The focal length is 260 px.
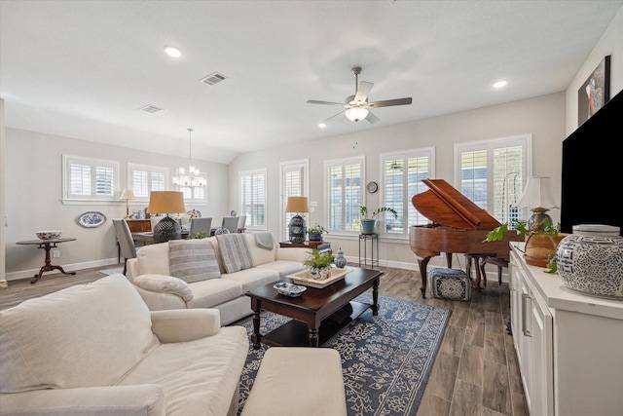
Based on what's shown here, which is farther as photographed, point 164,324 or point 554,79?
point 554,79

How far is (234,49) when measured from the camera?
9.20 feet

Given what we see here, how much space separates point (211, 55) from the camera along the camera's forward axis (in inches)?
115

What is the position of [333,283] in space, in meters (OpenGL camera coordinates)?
(0.23, -0.77, -2.69)

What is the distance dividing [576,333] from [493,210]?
3.91 m

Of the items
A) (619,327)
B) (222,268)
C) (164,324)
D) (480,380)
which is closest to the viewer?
(619,327)

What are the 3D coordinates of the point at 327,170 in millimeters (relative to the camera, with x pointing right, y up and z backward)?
(386, 889, -6262)

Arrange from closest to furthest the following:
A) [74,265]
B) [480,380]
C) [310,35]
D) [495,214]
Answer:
[480,380] → [310,35] → [495,214] → [74,265]

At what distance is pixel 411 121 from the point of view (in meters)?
5.12

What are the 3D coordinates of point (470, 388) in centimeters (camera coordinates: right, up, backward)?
(111, -126, -182)

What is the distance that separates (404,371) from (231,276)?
6.77 feet

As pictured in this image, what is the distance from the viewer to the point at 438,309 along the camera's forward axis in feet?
10.5

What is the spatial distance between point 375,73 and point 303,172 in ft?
11.9

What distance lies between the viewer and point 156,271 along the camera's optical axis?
8.89 feet

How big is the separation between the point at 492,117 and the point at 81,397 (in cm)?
562

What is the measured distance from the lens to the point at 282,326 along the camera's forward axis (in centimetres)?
256

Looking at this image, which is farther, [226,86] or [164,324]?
[226,86]

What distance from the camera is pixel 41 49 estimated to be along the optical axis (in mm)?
2787

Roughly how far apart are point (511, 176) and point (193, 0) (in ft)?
15.9

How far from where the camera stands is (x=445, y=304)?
133 inches

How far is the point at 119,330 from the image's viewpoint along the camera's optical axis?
1316 mm

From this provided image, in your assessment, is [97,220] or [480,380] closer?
[480,380]

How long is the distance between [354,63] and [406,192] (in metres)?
2.86
